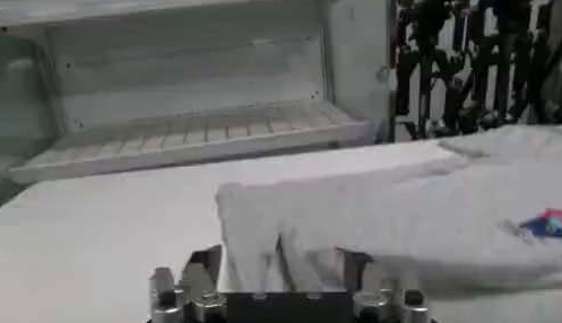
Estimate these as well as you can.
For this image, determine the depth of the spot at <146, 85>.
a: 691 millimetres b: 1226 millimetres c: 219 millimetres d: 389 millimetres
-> b
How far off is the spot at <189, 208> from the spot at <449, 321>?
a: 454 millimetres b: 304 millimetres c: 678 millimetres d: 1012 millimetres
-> b
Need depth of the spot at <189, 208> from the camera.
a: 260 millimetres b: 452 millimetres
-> b
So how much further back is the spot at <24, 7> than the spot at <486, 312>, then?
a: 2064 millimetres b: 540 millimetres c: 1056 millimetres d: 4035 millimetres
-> b
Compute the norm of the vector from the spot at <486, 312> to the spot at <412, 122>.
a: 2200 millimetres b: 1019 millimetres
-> b
